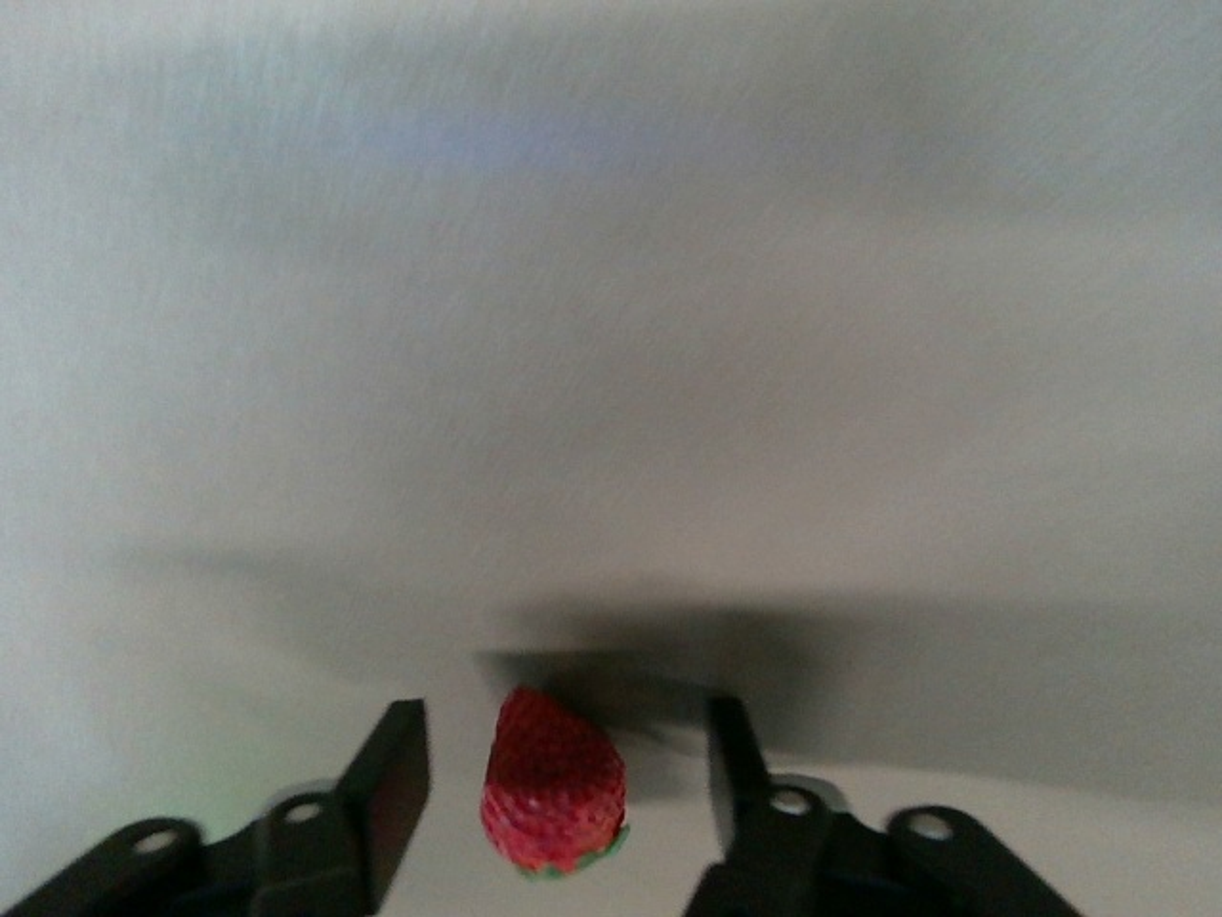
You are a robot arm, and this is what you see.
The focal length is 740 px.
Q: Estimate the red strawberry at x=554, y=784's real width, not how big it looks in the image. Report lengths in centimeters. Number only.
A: 2.9
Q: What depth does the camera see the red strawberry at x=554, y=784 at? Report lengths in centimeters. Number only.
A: 14.6
